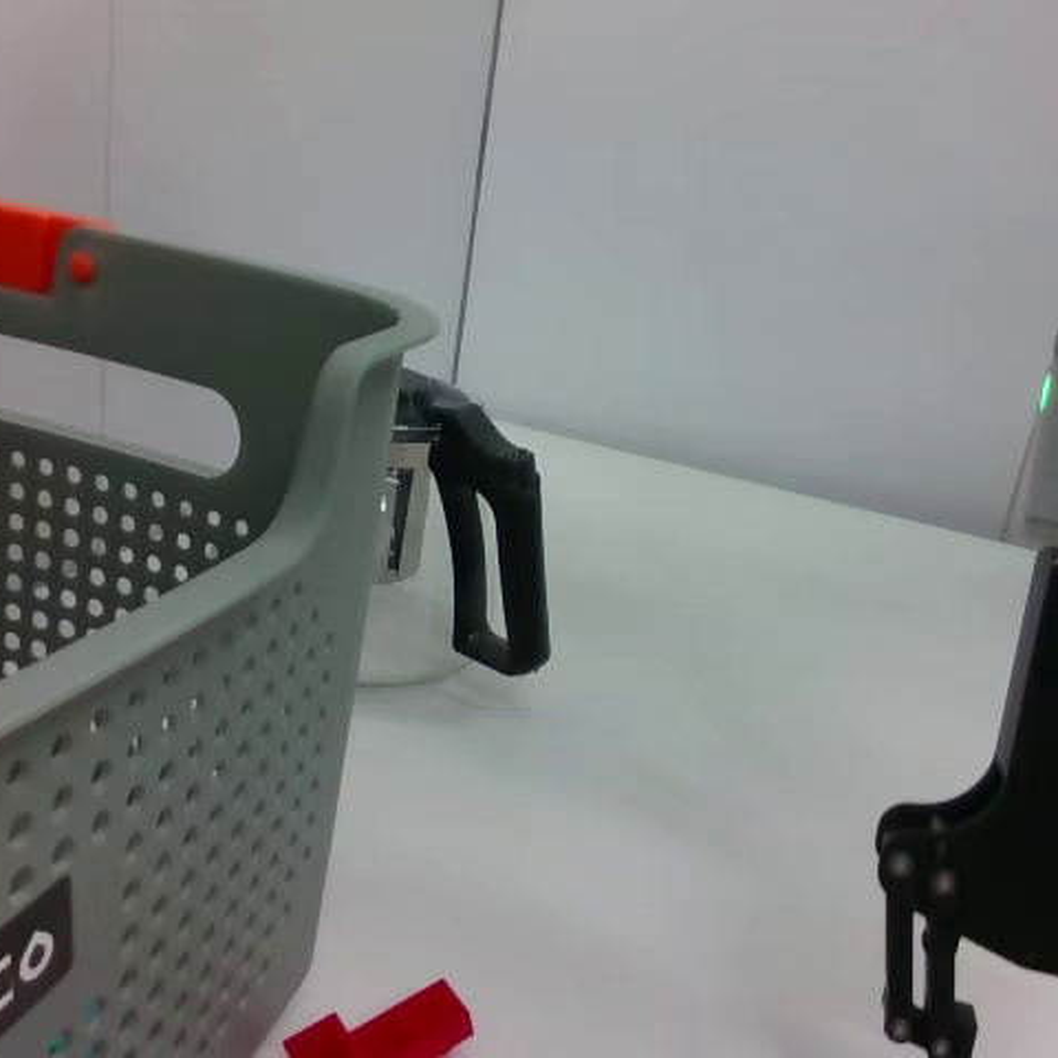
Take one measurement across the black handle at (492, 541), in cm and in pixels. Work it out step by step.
Real size ~ 11.1 cm
Endpoints: (466, 398), (516, 673)
Size in the image = sqrt((516 - 466)**2 + (673 - 398)**2) = 280 px
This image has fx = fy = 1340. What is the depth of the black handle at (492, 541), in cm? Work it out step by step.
Depth = focal length * real size / size in the image = 1340 * 11.1 / 280 = 53.1 cm
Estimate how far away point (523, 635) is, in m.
0.529
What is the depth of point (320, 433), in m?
0.277
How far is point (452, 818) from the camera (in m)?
0.477
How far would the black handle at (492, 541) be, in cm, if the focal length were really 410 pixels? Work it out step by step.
Depth = focal length * real size / size in the image = 410 * 11.1 / 280 = 16.3 cm
